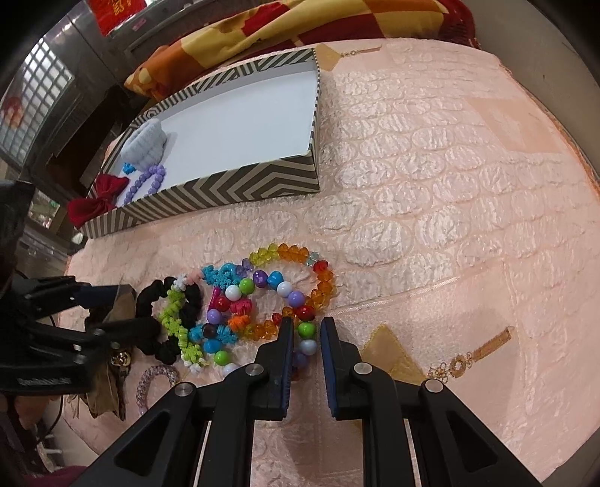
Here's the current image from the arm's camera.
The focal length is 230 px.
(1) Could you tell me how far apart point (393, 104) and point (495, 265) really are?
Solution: 17.5 cm
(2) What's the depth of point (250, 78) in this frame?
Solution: 23.6 cm
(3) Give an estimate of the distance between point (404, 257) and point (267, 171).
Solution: 9.6 cm
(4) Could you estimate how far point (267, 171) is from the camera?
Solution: 13.0 cm
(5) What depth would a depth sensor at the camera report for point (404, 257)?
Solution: 12.5 cm
